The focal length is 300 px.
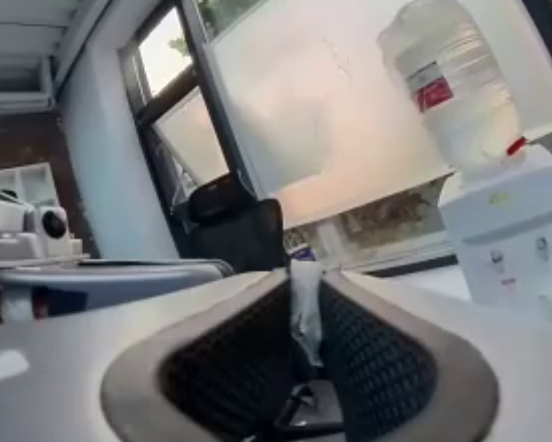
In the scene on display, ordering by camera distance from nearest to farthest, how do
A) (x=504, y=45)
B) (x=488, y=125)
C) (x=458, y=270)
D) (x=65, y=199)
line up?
(x=488, y=125) → (x=504, y=45) → (x=458, y=270) → (x=65, y=199)

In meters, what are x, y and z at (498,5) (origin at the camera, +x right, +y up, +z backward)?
(0.882, 0.789, -0.793)

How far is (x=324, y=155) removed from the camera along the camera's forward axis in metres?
1.531

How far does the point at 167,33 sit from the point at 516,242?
2.466 metres

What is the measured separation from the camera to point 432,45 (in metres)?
0.565

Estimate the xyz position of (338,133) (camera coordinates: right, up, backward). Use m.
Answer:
(0.309, 0.425, -1.436)

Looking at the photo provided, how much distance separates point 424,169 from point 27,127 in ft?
11.573

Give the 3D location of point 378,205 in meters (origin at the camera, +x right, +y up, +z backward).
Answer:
(0.531, 0.064, -1.544)

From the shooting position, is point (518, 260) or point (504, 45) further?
point (504, 45)

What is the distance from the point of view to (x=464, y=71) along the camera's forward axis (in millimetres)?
552

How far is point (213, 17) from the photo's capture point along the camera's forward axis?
5.390 feet

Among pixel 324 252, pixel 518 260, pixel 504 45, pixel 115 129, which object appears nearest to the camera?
pixel 518 260

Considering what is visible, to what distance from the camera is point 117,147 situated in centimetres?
223.2

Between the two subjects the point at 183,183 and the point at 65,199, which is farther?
the point at 65,199

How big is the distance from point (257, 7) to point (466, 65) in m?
1.351

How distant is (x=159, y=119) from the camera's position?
2291 millimetres

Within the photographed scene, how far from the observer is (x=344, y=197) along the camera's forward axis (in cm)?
155.5

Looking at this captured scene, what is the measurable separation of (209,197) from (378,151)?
81.9 centimetres

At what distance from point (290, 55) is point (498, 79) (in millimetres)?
1141

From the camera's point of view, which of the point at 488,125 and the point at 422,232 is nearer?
the point at 488,125

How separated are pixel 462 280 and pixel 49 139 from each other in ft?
11.922

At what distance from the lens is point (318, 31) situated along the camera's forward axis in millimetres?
1287

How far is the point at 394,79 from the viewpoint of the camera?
720 millimetres
